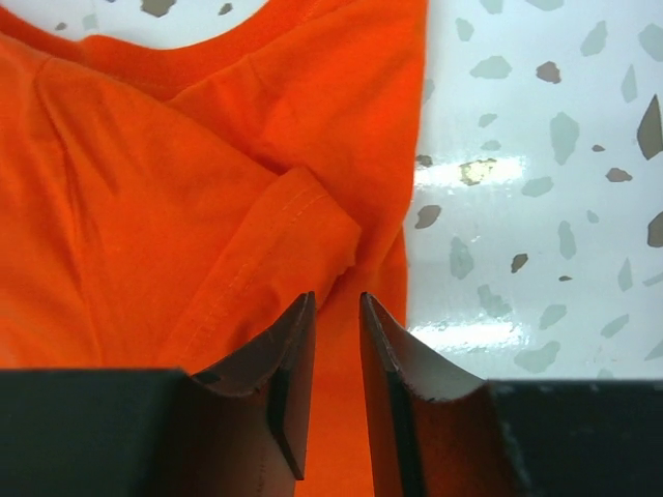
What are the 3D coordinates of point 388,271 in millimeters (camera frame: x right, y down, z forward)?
(23, 8, 190)

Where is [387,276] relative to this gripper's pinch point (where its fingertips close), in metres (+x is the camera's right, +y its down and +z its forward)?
(0.024, -0.008, 0.041)

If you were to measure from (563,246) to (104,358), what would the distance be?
0.737 ft

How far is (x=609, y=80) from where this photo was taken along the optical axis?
0.579ft

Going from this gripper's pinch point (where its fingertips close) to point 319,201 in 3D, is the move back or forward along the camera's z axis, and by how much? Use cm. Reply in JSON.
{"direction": "forward", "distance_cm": 2.8}

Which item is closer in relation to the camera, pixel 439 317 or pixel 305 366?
pixel 305 366

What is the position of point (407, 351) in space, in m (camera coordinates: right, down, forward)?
(0.015, 0.022, 0.092)

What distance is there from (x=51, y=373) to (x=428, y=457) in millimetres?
44

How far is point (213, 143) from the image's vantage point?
174 mm

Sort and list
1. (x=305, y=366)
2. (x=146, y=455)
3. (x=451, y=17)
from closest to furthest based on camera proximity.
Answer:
(x=146, y=455) → (x=305, y=366) → (x=451, y=17)

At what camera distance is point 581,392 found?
32mm

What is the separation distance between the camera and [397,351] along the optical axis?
9.1 cm

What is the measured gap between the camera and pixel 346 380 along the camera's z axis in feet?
0.651

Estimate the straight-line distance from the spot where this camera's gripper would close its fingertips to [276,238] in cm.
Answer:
4.9

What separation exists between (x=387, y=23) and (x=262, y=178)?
83 millimetres

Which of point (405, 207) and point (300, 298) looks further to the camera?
point (405, 207)

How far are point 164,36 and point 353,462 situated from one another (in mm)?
221

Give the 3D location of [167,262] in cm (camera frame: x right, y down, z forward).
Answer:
(-8.1, 0.4, 19.2)

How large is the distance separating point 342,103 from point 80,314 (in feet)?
0.511

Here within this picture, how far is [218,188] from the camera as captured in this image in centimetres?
18.1

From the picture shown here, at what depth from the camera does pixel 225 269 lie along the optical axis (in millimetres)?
188

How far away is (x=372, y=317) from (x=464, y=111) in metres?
0.114

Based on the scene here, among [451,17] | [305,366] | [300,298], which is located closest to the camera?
[305,366]

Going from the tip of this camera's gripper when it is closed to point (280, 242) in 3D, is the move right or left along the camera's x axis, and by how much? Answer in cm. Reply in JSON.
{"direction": "left", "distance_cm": 2.5}

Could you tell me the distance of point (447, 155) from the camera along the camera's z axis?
0.185 m

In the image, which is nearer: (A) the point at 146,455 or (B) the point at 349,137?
(A) the point at 146,455

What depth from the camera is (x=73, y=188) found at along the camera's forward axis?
7.04 inches
